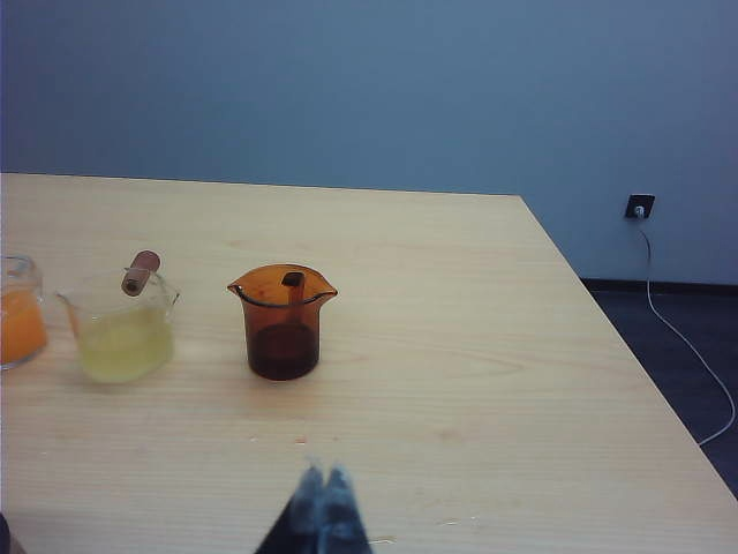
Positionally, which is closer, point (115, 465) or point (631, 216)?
point (115, 465)

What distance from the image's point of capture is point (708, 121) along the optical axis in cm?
181.1

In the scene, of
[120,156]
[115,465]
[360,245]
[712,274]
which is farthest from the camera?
[712,274]

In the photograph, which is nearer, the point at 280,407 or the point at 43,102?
the point at 280,407

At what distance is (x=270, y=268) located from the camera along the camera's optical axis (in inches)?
14.74

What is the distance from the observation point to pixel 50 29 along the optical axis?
60.69 inches

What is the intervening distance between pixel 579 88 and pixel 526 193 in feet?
1.248

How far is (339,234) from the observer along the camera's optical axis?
1.901ft

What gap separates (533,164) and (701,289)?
3.065 ft

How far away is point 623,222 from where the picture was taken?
78.00 inches

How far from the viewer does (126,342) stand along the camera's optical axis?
341 mm

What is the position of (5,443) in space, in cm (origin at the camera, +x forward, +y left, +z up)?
(29.6, 21.0, -9.5)

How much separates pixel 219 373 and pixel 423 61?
151.2 centimetres

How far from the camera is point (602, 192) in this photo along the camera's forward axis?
6.290 feet

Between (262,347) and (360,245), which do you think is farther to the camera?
(360,245)

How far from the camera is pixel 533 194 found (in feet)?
6.251

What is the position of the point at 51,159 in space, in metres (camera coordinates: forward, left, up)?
(1.742, 1.073, 0.382)

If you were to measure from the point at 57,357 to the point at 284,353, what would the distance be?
16.3 cm

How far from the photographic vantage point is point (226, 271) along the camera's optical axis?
0.489 m

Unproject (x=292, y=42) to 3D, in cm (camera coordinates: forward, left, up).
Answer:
(159.7, 25.3, 70.7)

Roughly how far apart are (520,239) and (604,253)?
161.9 centimetres

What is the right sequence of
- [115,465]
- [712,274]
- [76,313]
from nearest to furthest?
[115,465], [76,313], [712,274]

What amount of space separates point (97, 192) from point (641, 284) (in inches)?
80.05
